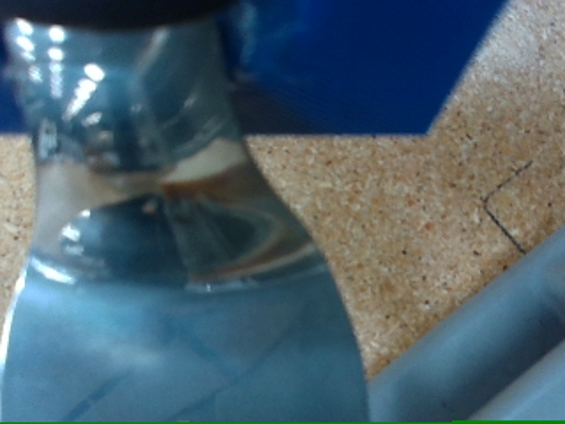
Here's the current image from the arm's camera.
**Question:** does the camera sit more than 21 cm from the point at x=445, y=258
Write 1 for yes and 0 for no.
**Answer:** 0

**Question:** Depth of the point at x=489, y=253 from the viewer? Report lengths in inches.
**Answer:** 5.1

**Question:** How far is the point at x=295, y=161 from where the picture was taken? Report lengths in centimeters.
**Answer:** 13.9

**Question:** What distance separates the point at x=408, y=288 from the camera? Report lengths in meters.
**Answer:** 0.133

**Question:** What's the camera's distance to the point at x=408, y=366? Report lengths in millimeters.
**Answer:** 109

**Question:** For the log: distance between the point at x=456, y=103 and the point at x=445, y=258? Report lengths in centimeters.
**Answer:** 3.8

